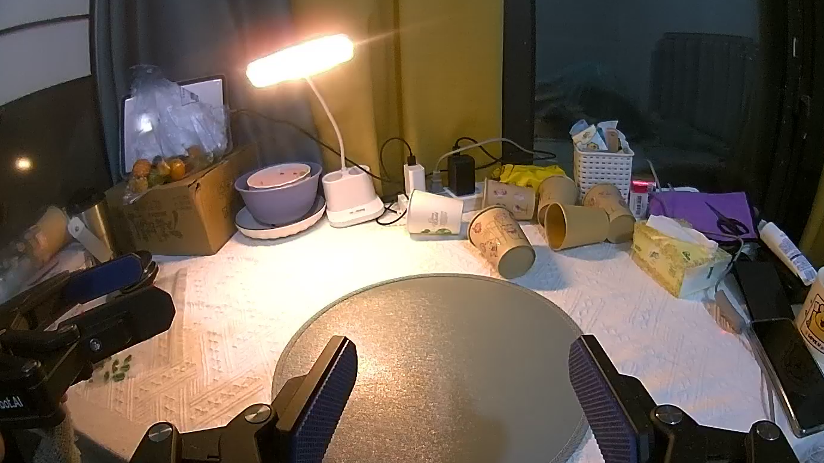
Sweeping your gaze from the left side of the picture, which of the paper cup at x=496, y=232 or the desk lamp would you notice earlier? the desk lamp
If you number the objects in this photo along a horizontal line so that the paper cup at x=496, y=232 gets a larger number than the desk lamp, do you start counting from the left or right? left
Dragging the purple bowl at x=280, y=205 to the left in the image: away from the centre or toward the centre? away from the centre
